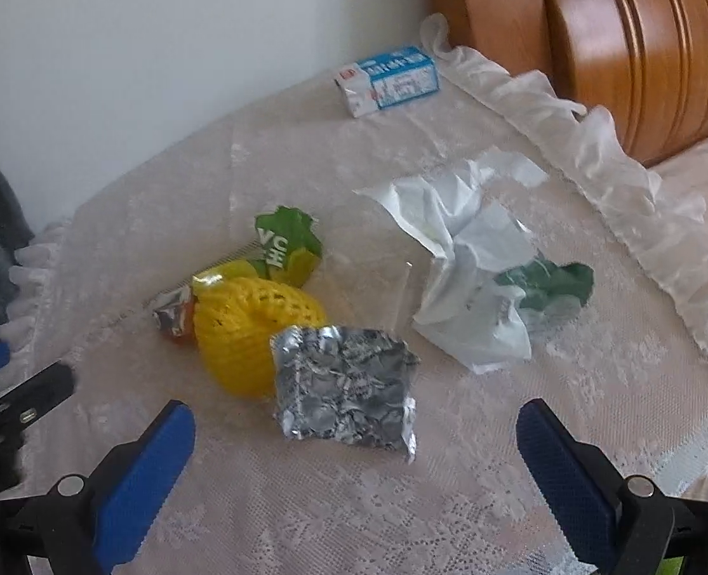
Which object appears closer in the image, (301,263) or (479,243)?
(479,243)

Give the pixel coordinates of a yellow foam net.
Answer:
(254, 327)

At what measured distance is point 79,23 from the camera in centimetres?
32.4

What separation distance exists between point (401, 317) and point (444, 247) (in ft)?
0.218

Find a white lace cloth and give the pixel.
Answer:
(331,524)

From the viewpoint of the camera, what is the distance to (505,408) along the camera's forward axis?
20.9 cm

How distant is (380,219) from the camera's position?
31.0cm

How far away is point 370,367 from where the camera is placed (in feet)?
0.679

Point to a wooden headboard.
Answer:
(648,23)

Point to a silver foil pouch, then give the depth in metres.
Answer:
(347, 388), 0.214 metres

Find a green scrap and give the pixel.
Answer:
[552,285]

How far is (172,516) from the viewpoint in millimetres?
213

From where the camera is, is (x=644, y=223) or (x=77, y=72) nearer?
(x=644, y=223)

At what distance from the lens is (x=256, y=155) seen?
1.347ft

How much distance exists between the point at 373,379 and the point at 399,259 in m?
0.109

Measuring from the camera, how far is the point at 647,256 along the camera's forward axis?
229 millimetres

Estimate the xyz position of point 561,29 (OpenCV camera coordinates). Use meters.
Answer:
(0.288, -0.362, 0.402)

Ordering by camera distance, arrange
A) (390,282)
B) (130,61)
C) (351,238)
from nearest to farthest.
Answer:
(390,282), (351,238), (130,61)

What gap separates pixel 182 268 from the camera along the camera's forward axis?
13.32 inches

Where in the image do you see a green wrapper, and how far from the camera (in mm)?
(289, 248), 285 mm

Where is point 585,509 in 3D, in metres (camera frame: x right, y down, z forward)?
(0.051, 0.048, 0.064)

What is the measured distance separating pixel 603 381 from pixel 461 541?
12.6cm

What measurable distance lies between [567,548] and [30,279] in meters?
0.639
